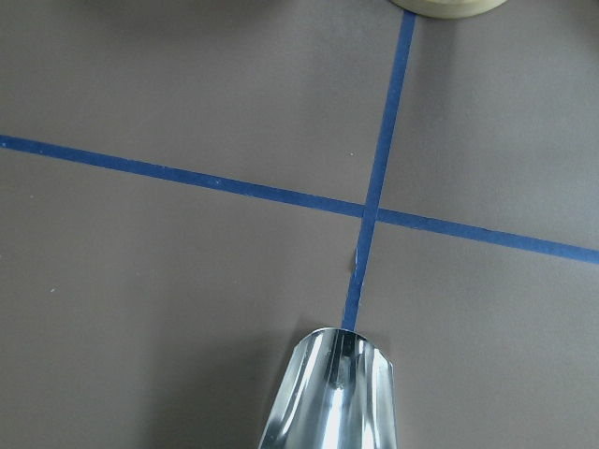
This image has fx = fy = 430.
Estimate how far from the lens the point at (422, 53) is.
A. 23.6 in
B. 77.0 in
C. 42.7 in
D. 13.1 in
D
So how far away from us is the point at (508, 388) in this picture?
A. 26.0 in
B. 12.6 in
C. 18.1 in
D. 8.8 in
B
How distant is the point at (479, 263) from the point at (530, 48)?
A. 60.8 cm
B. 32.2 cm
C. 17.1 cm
C
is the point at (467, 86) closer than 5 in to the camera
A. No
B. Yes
A
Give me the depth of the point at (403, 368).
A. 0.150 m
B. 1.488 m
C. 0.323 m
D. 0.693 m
C
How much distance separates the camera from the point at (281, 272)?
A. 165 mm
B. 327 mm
B
